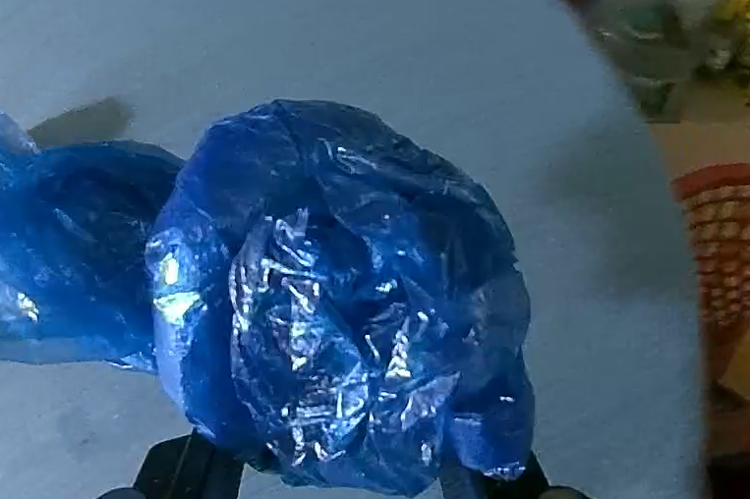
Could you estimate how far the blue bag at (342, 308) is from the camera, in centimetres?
Around 8.0 centimetres.
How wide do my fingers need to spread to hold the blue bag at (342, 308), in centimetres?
Looks like 5.5 centimetres.
